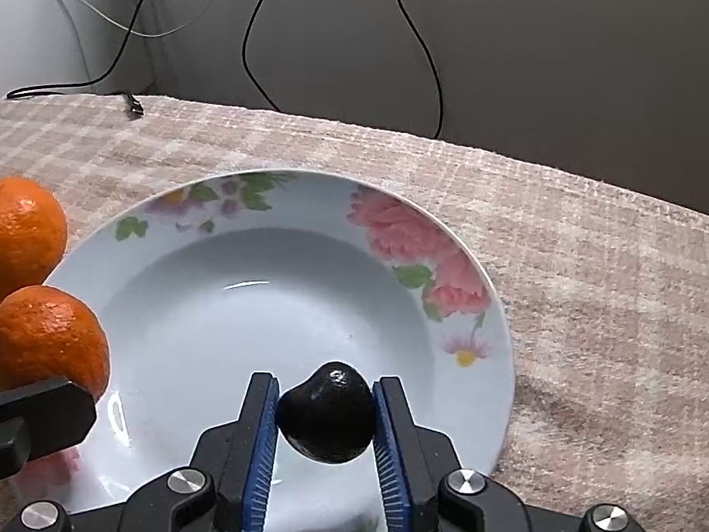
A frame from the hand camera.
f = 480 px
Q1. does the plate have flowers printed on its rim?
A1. Yes, there are flowers and green leaves on the rim.

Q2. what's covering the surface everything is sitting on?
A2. It's covered with a beige and pinkish checked cloth.

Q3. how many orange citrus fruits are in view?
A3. There are two, both at the left edge.

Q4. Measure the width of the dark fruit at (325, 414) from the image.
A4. The estimated width of the dark fruit at (325, 414) is 24 mm.

